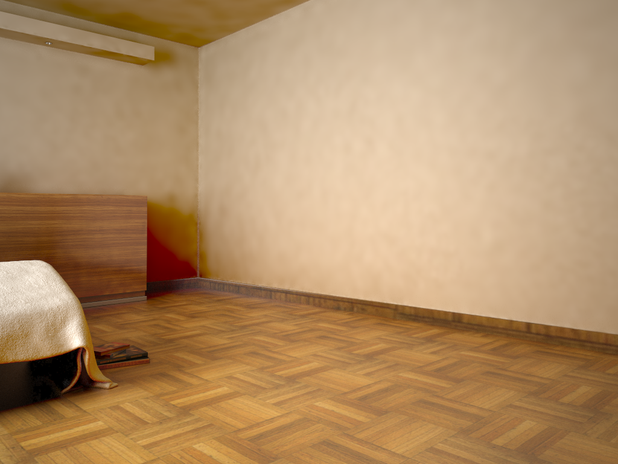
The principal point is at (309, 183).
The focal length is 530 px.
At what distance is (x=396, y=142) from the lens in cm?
369

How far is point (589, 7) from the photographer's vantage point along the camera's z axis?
2.81 meters

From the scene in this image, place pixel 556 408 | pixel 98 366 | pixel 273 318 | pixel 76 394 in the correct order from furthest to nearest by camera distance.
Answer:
pixel 273 318 > pixel 98 366 > pixel 76 394 > pixel 556 408

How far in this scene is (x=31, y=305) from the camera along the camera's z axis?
2064 millimetres

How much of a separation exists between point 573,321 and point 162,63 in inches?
166

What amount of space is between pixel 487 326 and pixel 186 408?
1925 mm

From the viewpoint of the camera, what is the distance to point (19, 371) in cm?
246

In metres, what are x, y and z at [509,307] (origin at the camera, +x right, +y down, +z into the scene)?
(1.16, 0.71, 3.07)

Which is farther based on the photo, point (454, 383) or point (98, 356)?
point (98, 356)

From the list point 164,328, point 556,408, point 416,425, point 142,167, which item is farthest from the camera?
point 142,167

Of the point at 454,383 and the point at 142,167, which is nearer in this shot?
the point at 454,383

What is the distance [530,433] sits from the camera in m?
1.71

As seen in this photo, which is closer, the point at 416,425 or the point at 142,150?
the point at 416,425

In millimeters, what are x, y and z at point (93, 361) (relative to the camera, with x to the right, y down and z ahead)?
(-890, 732, 2198)

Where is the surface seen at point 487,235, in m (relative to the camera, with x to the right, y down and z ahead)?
(1.07, 0.31, 3.18)

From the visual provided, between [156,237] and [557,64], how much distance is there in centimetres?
378

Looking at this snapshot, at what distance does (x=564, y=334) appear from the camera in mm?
2844

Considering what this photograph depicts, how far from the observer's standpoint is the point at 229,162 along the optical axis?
5.12 meters

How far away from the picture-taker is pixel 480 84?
10.7ft

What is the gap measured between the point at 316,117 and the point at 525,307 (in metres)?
2.11

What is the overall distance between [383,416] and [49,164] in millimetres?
3727

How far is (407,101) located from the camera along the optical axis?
11.9ft

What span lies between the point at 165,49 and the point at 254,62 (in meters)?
1.04
